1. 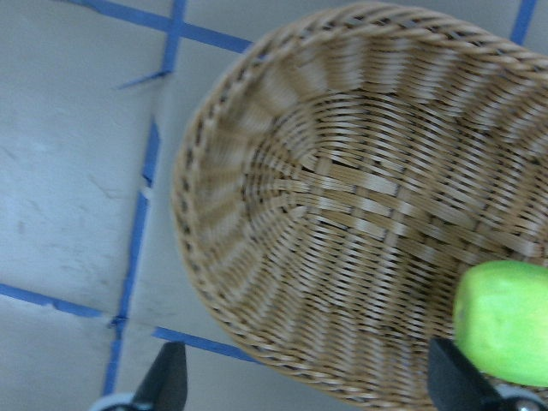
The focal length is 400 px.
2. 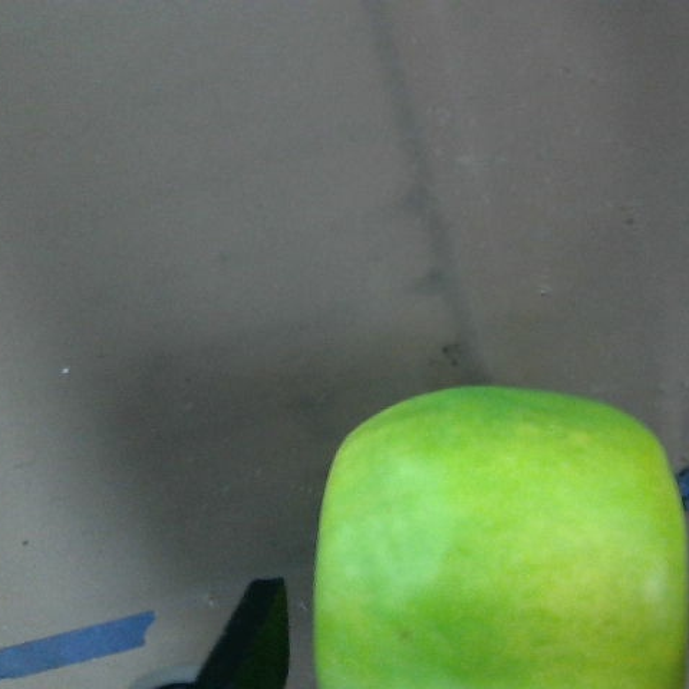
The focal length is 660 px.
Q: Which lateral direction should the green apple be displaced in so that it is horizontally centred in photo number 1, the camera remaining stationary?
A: left
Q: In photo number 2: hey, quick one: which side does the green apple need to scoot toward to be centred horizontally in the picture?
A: left
